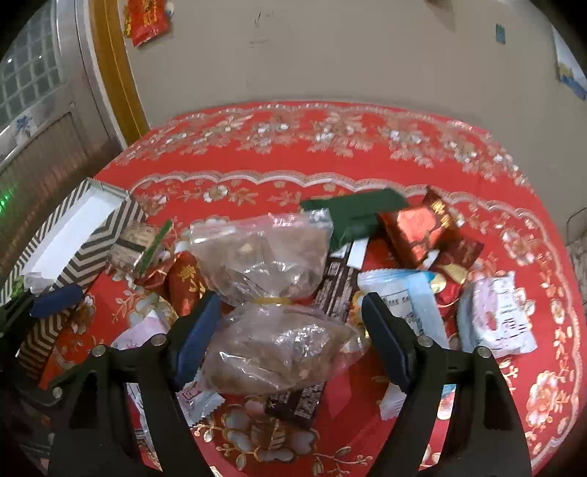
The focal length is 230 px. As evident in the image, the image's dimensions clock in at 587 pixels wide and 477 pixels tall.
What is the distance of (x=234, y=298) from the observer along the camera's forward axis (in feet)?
0.370

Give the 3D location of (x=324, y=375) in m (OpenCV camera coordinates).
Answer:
(0.017, 0.066, 0.094)

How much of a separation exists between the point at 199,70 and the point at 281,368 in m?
0.658

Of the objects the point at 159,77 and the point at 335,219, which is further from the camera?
the point at 159,77

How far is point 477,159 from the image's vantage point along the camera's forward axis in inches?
9.25

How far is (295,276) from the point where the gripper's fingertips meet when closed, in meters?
0.026

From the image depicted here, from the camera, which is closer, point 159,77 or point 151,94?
point 159,77

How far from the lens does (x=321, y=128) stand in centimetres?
30.7

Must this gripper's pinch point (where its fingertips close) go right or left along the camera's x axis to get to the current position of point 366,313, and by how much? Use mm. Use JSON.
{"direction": "right", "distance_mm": 36}

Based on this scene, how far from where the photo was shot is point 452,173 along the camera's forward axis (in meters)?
0.214

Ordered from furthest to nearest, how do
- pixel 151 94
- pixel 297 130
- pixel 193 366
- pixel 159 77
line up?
pixel 151 94, pixel 159 77, pixel 297 130, pixel 193 366

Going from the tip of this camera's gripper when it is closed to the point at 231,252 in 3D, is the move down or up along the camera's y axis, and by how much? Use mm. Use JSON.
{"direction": "up", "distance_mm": 30}

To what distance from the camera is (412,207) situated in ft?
0.468

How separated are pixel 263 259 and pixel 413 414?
0.096 metres

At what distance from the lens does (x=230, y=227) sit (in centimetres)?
13.6

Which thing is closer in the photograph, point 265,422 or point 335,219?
point 265,422

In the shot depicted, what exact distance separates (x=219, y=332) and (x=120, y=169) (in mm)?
421

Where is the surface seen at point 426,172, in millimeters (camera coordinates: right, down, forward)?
(155, -77, 216)

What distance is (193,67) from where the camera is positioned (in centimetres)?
43.1

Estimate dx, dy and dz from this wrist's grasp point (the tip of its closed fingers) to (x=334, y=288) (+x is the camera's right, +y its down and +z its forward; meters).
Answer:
(0.025, -0.007, 0.002)

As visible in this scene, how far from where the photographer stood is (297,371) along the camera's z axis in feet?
0.294

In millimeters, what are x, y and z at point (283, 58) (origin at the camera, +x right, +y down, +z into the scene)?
(-15, -407, 385)

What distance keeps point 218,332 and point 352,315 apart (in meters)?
0.074

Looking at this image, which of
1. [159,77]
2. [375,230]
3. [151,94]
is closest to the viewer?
[375,230]

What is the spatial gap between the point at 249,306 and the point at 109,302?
5.72 inches

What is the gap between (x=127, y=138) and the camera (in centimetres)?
55.6
